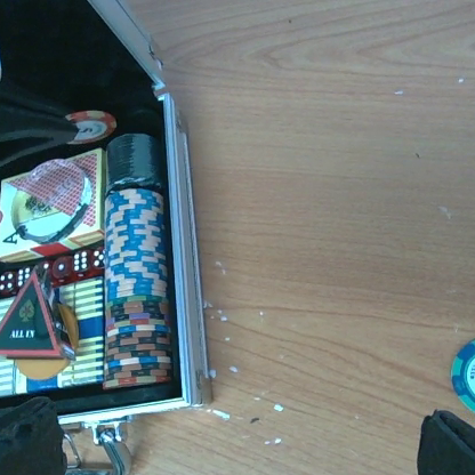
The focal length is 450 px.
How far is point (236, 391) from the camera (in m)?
0.262
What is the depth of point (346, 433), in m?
0.236
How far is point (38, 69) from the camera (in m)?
0.287
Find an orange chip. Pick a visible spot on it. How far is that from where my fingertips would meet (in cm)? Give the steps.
Where the fingertips would meet: pixel (245, 424), depth ≈ 9.6 cm
Orange chip: pixel (91, 122), depth ≈ 27.5 cm
Ahead = object depth - fingertip depth = 27.5 - 9.6 = 17.9 cm
Right of the fingertips ≈ -9.2 cm
Down from the fingertips ≈ -12.5 cm
Straight-line distance = √(ahead² + right² + down²) = √(17.9² + (-9.2)² + (-12.5)²) = 23.7 cm
